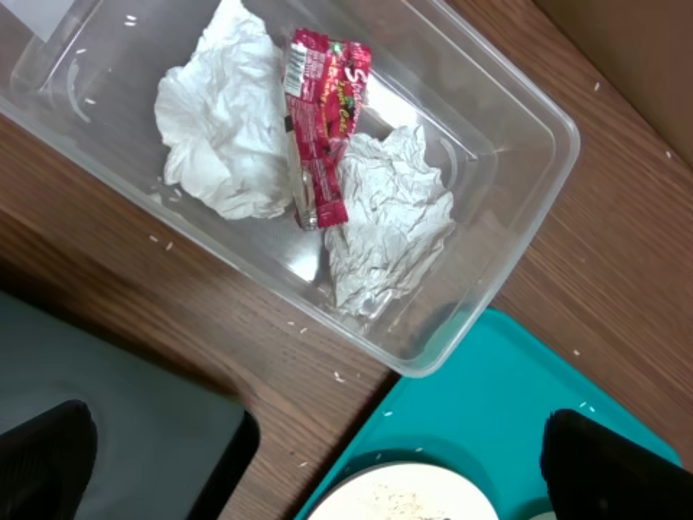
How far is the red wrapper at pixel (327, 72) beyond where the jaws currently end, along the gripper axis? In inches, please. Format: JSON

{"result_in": 11.0}

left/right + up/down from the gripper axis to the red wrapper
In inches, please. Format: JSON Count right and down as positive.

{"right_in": 0.2, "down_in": -1.9}

